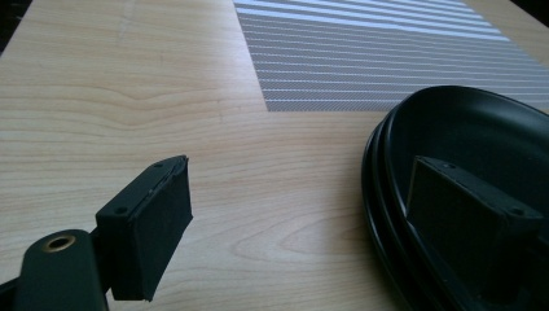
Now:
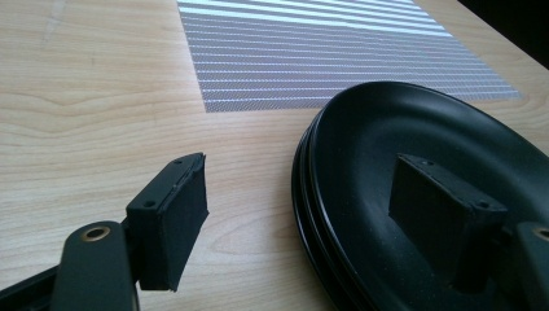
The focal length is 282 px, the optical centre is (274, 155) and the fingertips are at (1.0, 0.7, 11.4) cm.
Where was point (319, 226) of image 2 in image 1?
[398, 227]
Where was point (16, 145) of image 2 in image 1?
[100, 136]
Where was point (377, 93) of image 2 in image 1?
[444, 98]
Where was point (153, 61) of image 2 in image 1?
[215, 60]
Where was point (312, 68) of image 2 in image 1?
[367, 70]
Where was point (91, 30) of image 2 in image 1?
[158, 29]
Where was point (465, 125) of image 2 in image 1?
[538, 133]
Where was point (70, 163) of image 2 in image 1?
[146, 155]
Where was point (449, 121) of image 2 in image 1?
[522, 129]
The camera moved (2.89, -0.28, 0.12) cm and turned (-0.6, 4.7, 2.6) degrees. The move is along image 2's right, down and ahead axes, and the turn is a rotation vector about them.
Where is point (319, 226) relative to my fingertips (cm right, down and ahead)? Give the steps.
Same point in image 1: (398, 227)
Lens distortion: small
Without the rotation = (398, 227) rotated by (0.6, -4.7, -2.6) degrees = (374, 217)
Shift in x = 374 - 319 = 55 px
Pixels from centre = 374 - 274 = 100 px
Depth = (focal length * move right - pixels from centre * move ahead) / shift = (282 * 2.89 - 100 * 0.12) / 55 = (814.98 - 12) / 55 = 802.98 / 55 = 14.6 cm
Right of the camera = (x - centre x) * depth / focal length = (319 - 274) * 14.6 / 282 = 2.3 cm
Down from the camera = (y - centre y) * depth / focal length = (226 - 155) * 14.6 / 282 = 3.7 cm
Offset = (right, down, depth) - fingertips = (2.3, 3.7, 14.6) - (1.0, 0.7, 11.4) = (1.3, 3.0, 3.2) cm
Between the fingers? no
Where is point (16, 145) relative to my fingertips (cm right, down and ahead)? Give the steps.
Same point in image 1: (100, 136)
Lens distortion: small
Without the rotation = (100, 136) rotated by (0.6, -4.7, -2.6) degrees = (65, 141)
Shift in x = 65 - 16 = 49 px
Pixels from centre = 65 - 274 = -209 px
Depth = (focal length * move right - pixels from centre * move ahead) / shift = (282 * 2.89 - (-209) * 0.12) / 49 = (814.98 - (-25.08)) / 49 = 840.06 / 49 = 17.1 cm
Right of the camera ≈ -15.8 cm
Down from the camera ≈ -0.6 cm
Offset = (right, down, depth) - fingertips = (-15.8, -0.6, 17.1) - (1.0, 0.7, 11.4) = (-16.8, -1.3, 5.7) cm
Between the fingers? no
